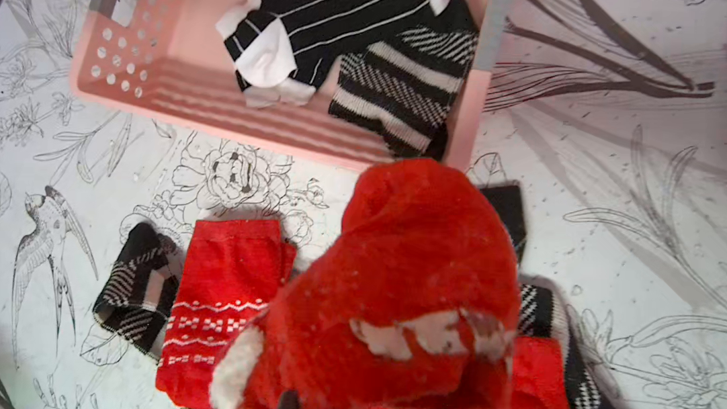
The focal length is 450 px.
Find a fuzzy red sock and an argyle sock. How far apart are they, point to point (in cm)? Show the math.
Fuzzy red sock: at (240, 257), depth: about 33.1 cm
Argyle sock: at (137, 296), depth: about 32.4 cm
Gap across the image: about 7.7 cm
Depth gap = 33.1 - 32.4 = 0.7 cm
Total distance = sqrt(gap across the image^2 + depth gap^2) = sqrt(7.7^2 + 0.7^2) = 7.7 cm
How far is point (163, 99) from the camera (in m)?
0.411
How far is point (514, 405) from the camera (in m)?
0.251
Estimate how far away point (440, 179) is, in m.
0.119
